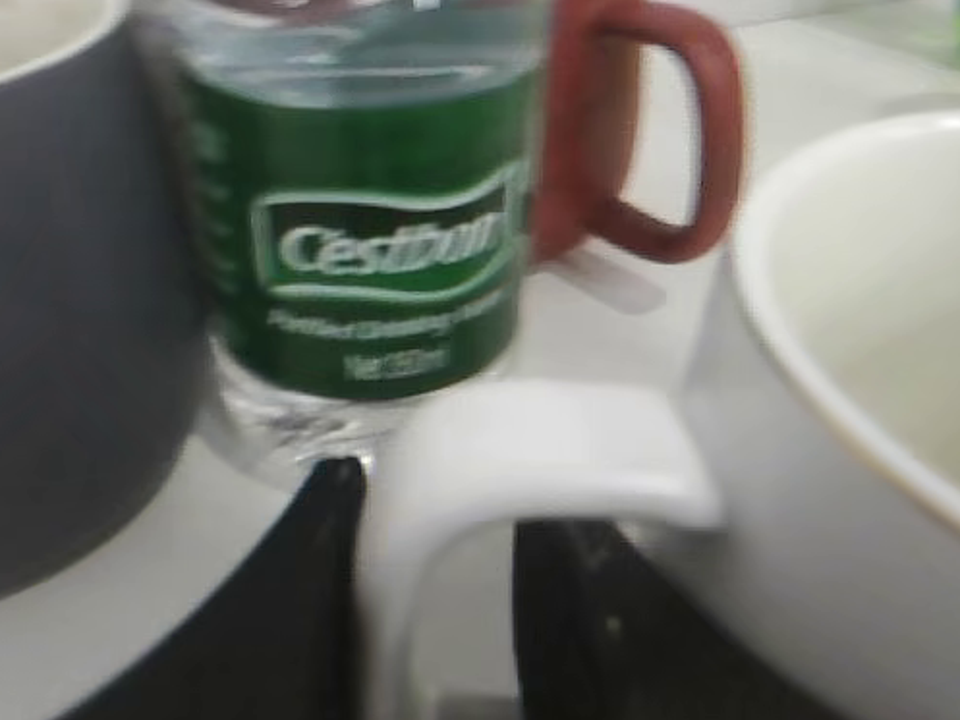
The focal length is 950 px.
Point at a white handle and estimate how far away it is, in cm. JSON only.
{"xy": [493, 450], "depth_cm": 9.1}
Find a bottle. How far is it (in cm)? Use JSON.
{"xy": [362, 0], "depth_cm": 12.6}
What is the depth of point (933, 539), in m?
0.065
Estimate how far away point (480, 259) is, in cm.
15.0
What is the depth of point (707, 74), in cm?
19.0
